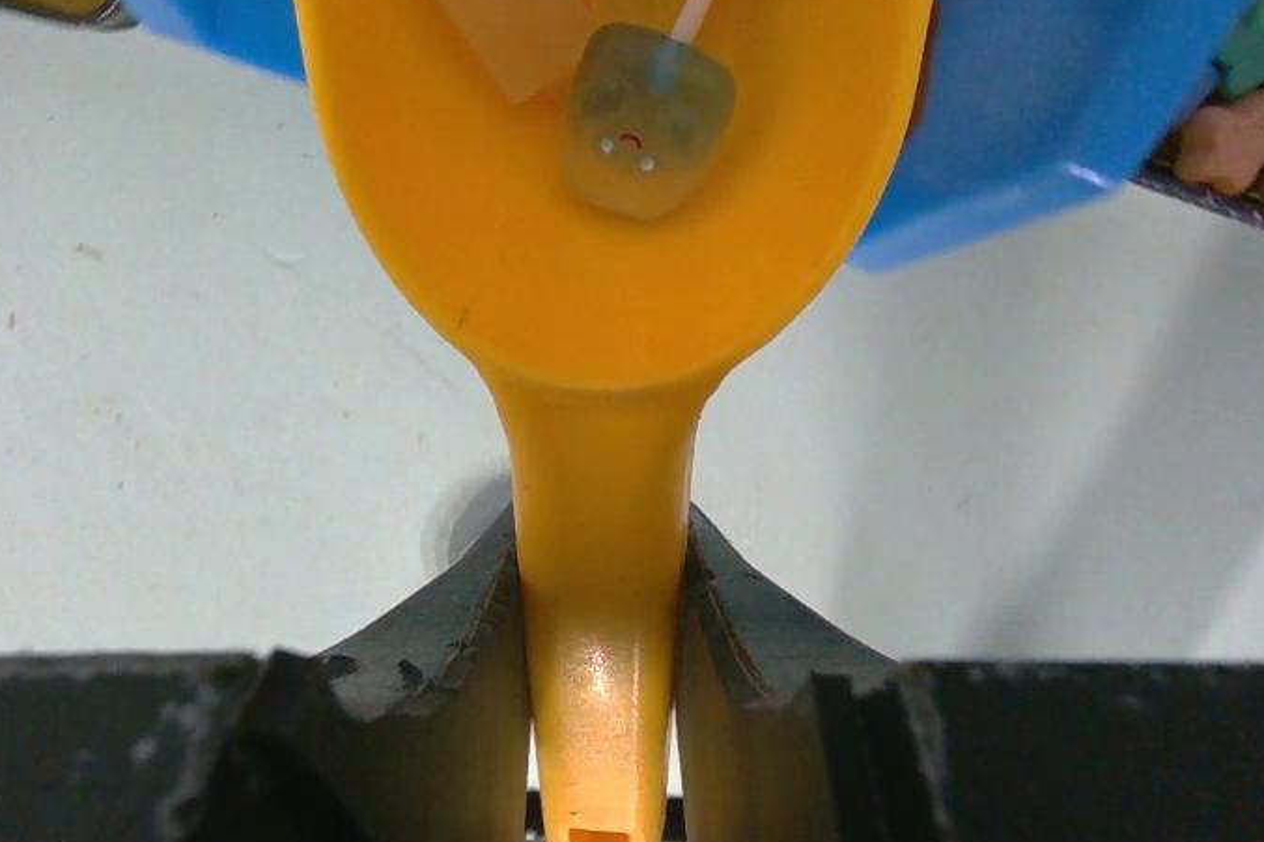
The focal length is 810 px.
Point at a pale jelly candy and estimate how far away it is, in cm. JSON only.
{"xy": [650, 103], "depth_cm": 8.5}
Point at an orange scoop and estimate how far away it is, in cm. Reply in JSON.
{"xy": [602, 308], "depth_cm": 9.2}
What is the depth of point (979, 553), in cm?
28.6
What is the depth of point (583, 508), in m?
0.106
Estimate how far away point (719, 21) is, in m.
0.085
